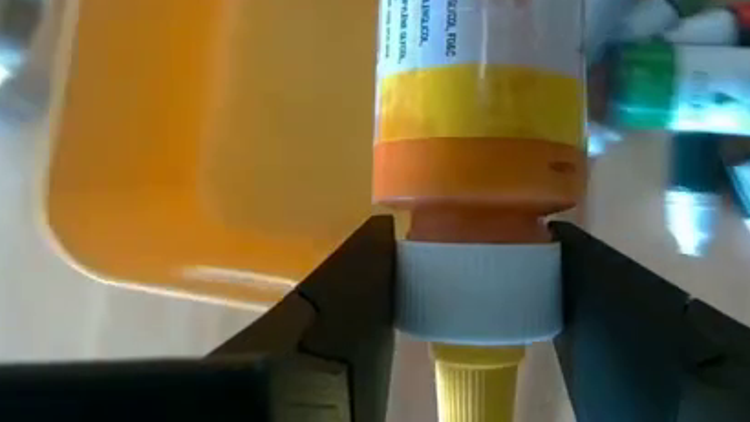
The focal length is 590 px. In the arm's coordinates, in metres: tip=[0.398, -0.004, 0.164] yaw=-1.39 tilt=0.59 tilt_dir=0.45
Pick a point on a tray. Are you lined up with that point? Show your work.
Tray: pixel (158, 183)
Going straight down, the gripper lands at: (489, 252)
Gap right in the image ≈ -0.162 m
Gap up in the image ≈ 0.039 m
Image right, in the arm's axes = (cos(yaw), sin(yaw)) = (cos(-1.39), sin(-1.39)) = (0.180, -0.984)
Image up, in the arm's axes = (-sin(yaw), cos(yaw)) = (0.984, 0.180)
Move = gap right × image right + gap up × image up = -0.162 × (0.180, -0.984) + 0.039 × (0.984, 0.180) = (0.009, 0.166) m
Target = tip + move = (0.398, -0.004) + (0.009, 0.166) = (0.407, 0.162) m
Length of the move = √(0.009² + 0.166²) = 0.166 m
Lined up (within 0.02 m)? 0.166 ≥ 0.02, so no
